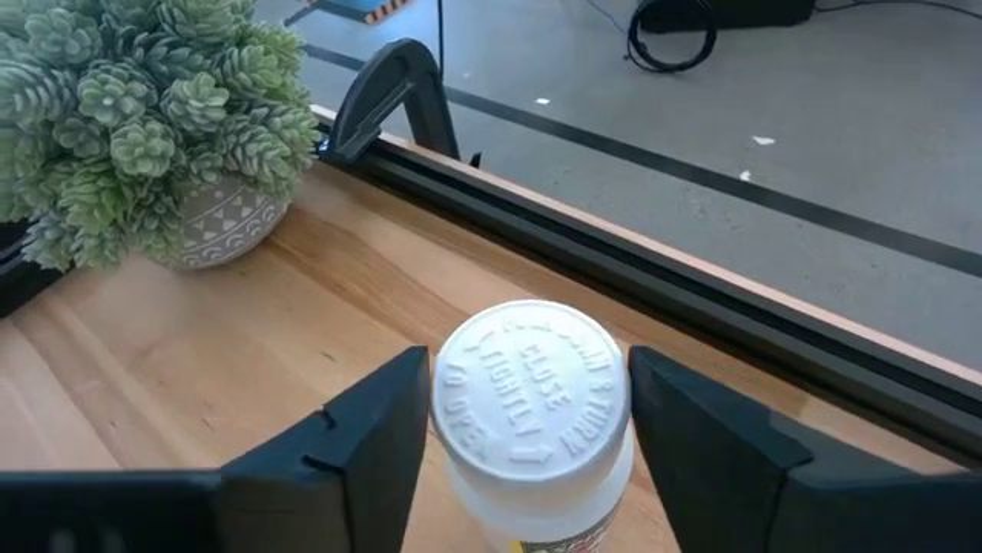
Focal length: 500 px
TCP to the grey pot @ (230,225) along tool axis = 144mm
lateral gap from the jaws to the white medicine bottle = 3mm to the left
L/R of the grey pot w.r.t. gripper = Left
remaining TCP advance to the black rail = 103mm
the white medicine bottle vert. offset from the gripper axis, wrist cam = 3mm down
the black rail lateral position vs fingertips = 57mm to the right
